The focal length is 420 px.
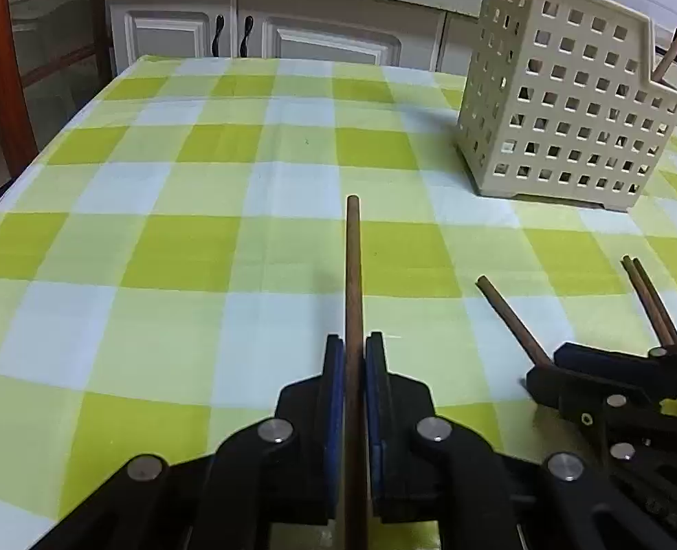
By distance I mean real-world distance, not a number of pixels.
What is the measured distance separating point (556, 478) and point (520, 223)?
0.707ft

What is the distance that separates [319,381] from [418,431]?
0.029 meters

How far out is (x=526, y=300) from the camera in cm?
20.6

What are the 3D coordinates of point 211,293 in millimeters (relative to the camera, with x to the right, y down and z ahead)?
(-60, 9, 193)

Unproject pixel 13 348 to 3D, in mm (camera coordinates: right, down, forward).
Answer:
(-154, 38, 156)

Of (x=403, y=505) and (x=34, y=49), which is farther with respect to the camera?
(x=34, y=49)

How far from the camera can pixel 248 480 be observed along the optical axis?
0.224 feet

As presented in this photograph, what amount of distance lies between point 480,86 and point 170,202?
214 mm

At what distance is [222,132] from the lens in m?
0.301

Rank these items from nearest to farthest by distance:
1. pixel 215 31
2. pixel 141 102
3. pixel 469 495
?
1. pixel 469 495
2. pixel 141 102
3. pixel 215 31

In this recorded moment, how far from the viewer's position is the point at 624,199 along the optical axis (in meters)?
0.266

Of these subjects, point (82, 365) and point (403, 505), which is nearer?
point (403, 505)

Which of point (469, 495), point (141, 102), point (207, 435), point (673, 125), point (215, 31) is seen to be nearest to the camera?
point (469, 495)

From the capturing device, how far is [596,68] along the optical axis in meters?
0.194

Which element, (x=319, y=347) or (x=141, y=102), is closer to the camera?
(x=319, y=347)

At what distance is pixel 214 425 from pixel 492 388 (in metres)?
0.114

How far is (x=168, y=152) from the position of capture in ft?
0.909

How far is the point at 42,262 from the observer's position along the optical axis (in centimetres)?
19.5

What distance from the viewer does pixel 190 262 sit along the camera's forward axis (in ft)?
0.675

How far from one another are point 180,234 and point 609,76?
0.880 ft

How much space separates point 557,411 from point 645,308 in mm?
106

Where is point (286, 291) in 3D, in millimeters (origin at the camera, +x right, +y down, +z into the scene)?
(-24, 8, 198)

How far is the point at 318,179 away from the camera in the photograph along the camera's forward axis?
10.46 inches
